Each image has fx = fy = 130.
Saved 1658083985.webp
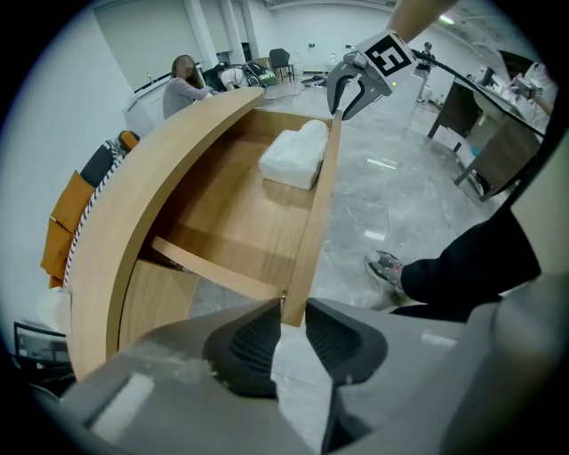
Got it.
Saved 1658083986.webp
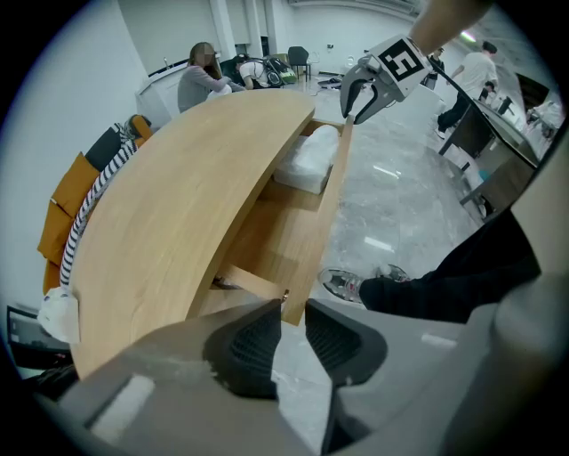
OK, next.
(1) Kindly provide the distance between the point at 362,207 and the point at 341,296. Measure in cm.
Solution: 43.0
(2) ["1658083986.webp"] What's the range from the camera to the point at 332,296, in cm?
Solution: 45.8
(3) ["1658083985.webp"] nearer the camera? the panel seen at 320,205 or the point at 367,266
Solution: panel seen at 320,205
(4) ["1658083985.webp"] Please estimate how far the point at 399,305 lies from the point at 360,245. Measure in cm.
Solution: 28.3
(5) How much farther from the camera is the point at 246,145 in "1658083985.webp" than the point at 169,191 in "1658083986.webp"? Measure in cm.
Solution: 11.0
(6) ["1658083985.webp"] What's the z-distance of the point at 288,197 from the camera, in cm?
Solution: 18.7
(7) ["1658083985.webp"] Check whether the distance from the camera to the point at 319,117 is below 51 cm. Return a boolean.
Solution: true
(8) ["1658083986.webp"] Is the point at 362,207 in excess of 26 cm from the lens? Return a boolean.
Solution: true
